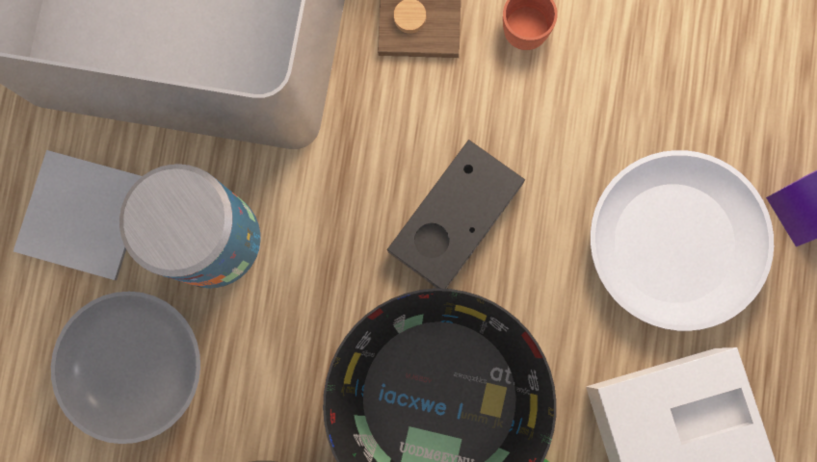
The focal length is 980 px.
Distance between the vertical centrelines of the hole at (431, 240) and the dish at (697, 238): 180 mm
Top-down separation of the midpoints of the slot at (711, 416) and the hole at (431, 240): 225 mm
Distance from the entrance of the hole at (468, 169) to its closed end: 10 mm
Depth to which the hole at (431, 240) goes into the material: 7 mm
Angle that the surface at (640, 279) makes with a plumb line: 90 degrees
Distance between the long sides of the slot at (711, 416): 25 mm
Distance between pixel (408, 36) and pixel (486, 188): 134 mm
